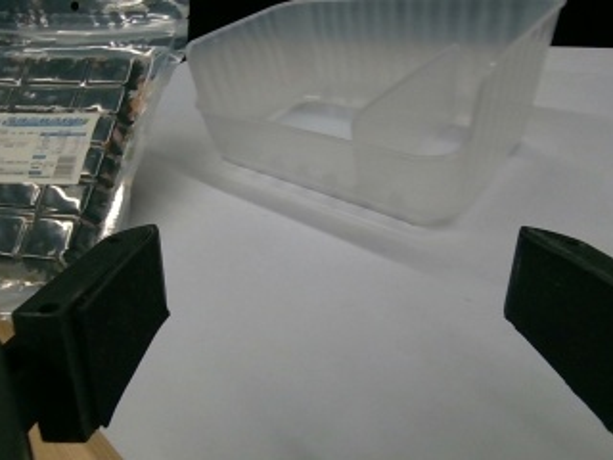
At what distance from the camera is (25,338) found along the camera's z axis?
2.44 inches

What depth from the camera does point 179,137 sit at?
0.41 meters

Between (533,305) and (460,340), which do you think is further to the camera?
(460,340)

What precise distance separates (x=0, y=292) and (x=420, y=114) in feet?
0.98

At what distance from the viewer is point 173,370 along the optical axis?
19.8cm

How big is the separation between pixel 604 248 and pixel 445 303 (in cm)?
8.9

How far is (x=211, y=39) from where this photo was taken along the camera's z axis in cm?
33.4

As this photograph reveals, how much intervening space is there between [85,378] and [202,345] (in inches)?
5.70

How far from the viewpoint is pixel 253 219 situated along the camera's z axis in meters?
0.28

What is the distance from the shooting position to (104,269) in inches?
2.97

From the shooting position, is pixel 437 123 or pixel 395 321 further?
pixel 437 123

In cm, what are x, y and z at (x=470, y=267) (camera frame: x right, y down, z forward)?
(8.5, 1.9, 21.8)

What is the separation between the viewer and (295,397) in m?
0.18

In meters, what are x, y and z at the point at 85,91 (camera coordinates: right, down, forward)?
(-0.157, -0.099, 0.291)

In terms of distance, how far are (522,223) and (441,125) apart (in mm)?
111

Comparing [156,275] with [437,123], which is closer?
[156,275]

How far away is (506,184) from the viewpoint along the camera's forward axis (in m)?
0.26
